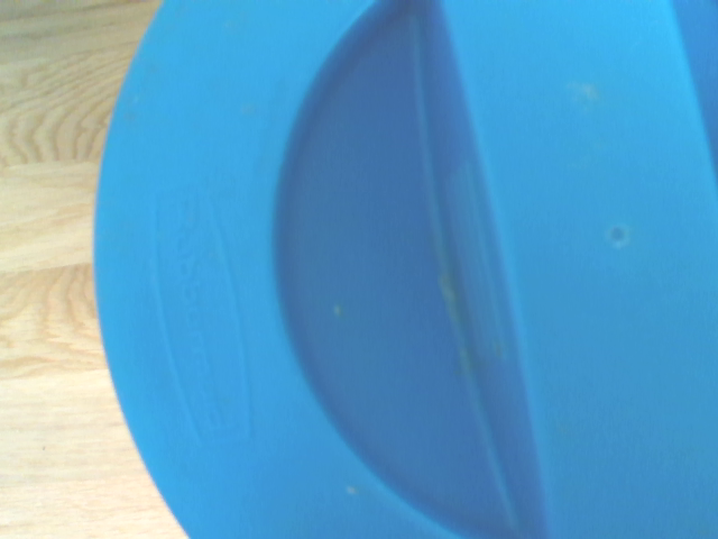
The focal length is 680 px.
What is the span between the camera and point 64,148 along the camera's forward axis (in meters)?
0.328

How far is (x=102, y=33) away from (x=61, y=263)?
11.3 cm

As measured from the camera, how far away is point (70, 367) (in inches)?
12.75

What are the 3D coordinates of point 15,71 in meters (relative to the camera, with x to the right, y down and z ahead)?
(-0.166, -0.092, 0.330)

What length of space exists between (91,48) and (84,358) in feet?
0.487

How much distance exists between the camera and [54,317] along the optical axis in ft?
1.065

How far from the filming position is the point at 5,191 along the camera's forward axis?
12.89 inches

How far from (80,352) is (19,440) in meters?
0.050

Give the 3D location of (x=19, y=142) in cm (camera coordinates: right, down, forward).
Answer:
(-16.3, -5.8, 32.8)

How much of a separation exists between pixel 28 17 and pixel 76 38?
26 mm

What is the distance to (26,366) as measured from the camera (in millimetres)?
324

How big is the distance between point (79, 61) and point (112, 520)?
21.9cm

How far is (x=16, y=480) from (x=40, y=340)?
6.6cm

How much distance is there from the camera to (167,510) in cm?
32.3

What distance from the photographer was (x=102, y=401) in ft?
1.061

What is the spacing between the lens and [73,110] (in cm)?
32.9

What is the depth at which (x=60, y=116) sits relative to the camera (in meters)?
0.329

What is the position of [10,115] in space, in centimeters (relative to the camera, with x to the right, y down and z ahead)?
(-16.7, -7.1, 32.9)
